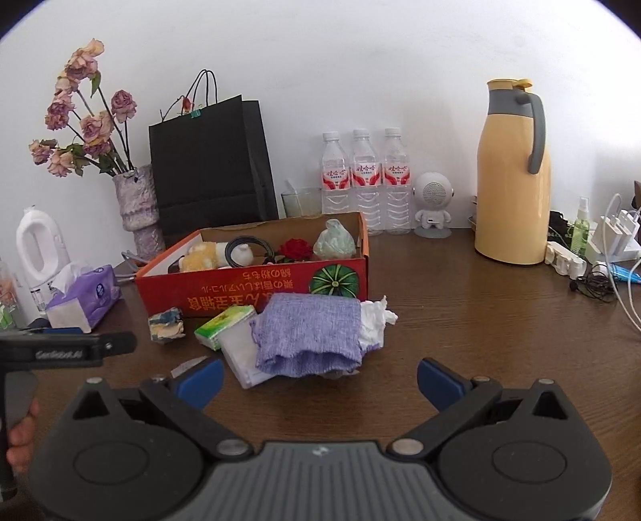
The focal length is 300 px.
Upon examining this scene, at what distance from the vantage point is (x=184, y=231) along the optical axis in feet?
1.984

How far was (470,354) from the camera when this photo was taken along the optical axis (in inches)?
10.43

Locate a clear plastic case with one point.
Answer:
[240, 352]

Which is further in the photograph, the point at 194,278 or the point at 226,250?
the point at 226,250

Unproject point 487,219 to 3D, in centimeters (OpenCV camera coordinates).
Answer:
(28.2, -11.8, 44.3)

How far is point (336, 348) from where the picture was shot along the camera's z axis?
222 millimetres

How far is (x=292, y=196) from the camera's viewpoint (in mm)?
611

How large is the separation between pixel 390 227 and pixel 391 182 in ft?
0.324

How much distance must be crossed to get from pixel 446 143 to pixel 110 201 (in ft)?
3.047

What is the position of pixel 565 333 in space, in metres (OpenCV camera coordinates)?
(0.285, 0.052, 0.258)

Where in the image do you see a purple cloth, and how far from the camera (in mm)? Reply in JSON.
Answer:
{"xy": [308, 332], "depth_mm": 243}

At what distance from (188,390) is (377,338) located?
0.672 ft

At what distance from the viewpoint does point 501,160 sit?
0.375 meters

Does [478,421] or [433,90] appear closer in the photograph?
[478,421]

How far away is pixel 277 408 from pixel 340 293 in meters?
0.157

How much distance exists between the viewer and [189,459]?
0.159ft

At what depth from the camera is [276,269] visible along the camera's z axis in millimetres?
340

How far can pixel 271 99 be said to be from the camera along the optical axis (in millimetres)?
554

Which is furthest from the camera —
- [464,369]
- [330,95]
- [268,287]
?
[330,95]
